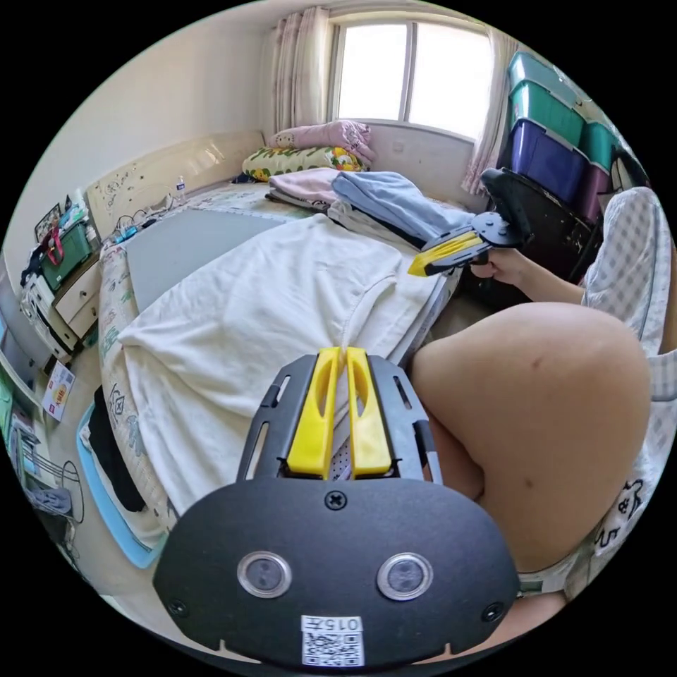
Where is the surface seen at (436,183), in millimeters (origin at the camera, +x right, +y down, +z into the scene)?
(851, -1448, 1290)

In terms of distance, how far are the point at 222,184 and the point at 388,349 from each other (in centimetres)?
260.4

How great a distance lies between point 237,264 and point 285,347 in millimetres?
290

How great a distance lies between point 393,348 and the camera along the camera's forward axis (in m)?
0.263

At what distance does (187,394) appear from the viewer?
204 millimetres

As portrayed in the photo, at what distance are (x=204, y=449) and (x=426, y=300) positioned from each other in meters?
0.398

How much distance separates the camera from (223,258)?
1.353 ft

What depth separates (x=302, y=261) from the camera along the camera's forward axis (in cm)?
38.6

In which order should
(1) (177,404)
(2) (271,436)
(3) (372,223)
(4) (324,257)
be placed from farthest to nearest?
(3) (372,223), (4) (324,257), (1) (177,404), (2) (271,436)

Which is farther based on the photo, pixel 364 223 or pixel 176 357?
pixel 364 223

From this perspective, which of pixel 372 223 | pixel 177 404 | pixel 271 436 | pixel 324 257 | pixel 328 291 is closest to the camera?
pixel 271 436

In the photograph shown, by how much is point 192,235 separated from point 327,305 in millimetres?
711

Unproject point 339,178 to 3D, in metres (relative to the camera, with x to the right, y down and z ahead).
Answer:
(-0.007, -0.516, 0.480)

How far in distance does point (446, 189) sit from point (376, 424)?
206.2 cm

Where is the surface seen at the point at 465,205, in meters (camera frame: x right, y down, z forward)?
(1.075, -1.214, 1.253)

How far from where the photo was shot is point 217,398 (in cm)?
20.0

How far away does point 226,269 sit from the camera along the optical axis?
0.377 m

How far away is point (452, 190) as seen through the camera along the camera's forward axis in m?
1.242

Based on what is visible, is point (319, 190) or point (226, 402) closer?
point (226, 402)

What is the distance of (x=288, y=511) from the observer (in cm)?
4.2

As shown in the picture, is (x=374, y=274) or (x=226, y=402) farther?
(x=374, y=274)

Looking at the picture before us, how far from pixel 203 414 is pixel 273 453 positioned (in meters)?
0.196

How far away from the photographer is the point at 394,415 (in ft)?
0.253
